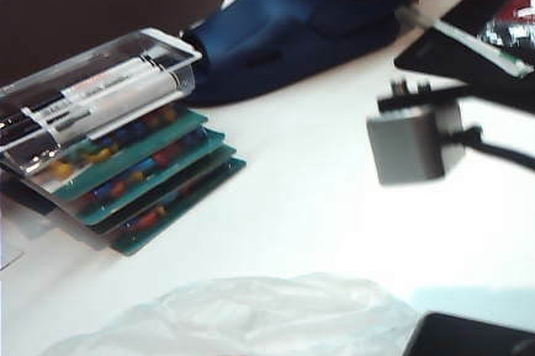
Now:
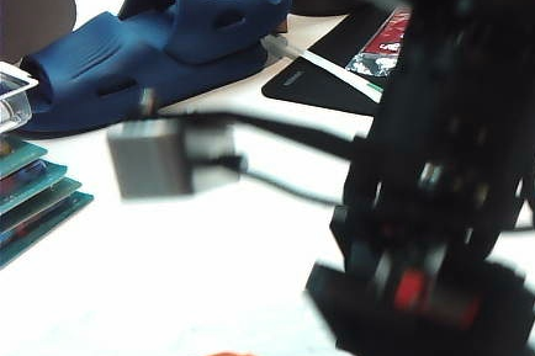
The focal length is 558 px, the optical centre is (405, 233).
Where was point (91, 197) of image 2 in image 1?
[244, 163]
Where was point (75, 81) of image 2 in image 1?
[229, 54]
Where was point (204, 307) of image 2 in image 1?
[344, 270]
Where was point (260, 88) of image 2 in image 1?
[393, 59]
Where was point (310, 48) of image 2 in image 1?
[442, 18]
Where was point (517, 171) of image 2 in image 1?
moved
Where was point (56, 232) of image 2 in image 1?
[214, 193]
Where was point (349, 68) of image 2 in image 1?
[481, 37]
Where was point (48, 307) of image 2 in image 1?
[210, 261]
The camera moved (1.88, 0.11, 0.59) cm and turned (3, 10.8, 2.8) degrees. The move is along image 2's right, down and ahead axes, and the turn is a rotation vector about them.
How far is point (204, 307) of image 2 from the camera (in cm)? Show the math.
In image 1: (344, 270)
Lens distortion: small
Without the rotation = (344, 270) rotated by (-3, -10.8, -2.8) degrees = (236, 307)
Disparity in x = 236 - 204 = 32 px
Pixels from centre = 236 - 405 = -169 px
Depth = (focal length × move right - pixels from centre × move ahead) / disparity = (558 × 1.88 - (-169) × 0.59) / 32 = (1049.04 - (-99.71)) / 32 = 1148.75 / 32 = 35.9 cm
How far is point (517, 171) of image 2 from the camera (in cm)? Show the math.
In image 1: it moved, so can't triangulate
Depth by eye ≈ 18.0 cm
